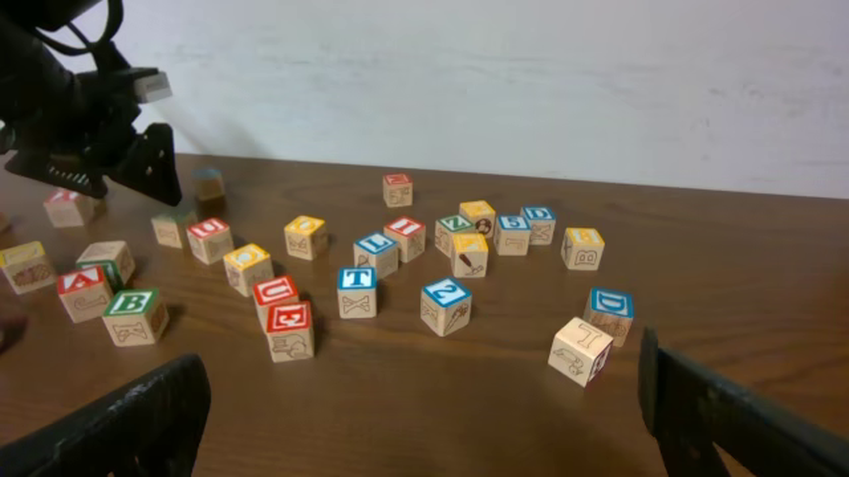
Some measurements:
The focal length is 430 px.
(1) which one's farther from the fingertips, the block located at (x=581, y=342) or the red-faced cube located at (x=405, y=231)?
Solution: the red-faced cube
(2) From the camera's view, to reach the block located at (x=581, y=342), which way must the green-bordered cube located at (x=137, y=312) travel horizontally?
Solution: right
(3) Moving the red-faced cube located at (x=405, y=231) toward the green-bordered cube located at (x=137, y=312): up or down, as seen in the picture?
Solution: down
